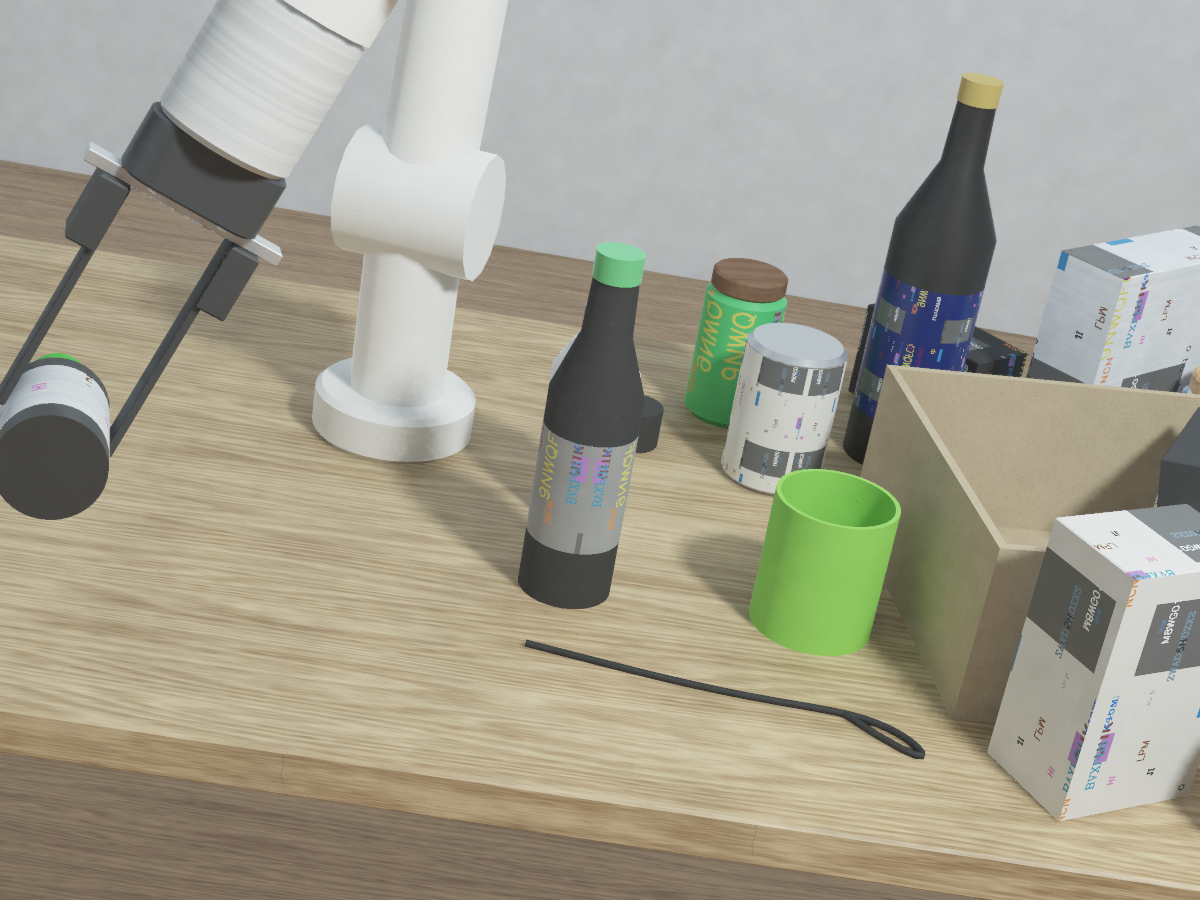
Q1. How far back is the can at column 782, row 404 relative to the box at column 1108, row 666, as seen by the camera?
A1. 0.33 m

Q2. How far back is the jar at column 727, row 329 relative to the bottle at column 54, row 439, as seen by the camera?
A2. 0.65 m

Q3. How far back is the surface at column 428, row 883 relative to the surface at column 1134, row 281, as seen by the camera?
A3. 0.51 m

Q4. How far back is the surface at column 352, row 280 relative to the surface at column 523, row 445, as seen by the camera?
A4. 1.85 m

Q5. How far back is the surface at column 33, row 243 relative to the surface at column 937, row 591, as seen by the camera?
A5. 0.40 m

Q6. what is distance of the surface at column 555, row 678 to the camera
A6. 1.18 m

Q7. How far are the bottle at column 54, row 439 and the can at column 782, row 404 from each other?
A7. 0.67 m

